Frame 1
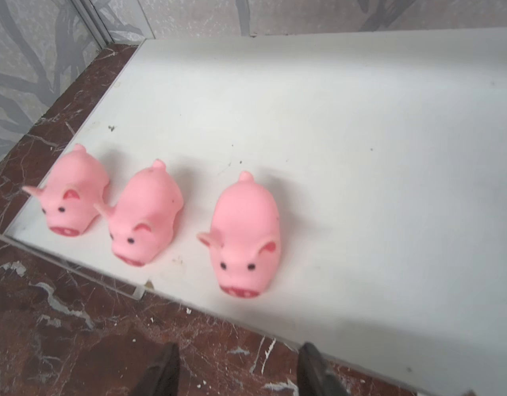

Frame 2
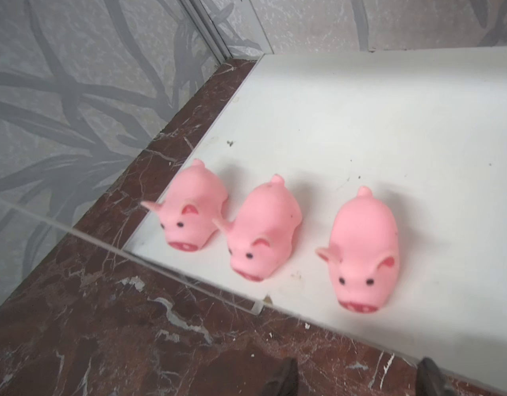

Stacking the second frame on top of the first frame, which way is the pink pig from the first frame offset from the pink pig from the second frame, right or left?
left
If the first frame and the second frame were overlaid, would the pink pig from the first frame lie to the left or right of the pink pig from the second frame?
left
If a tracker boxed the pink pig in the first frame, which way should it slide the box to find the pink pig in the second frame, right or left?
right
